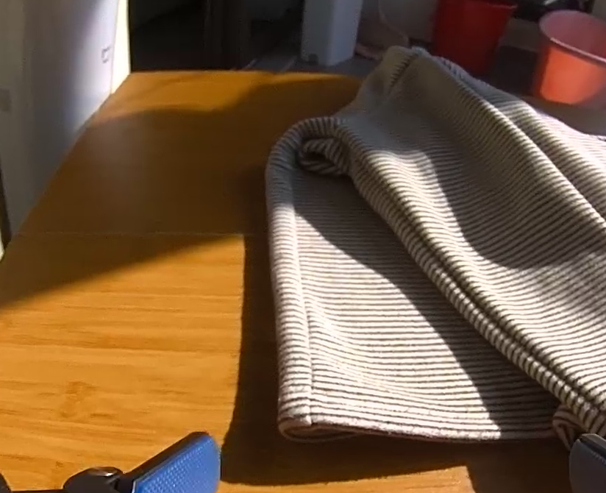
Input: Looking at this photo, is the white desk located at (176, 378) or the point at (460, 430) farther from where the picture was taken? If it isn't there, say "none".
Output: none
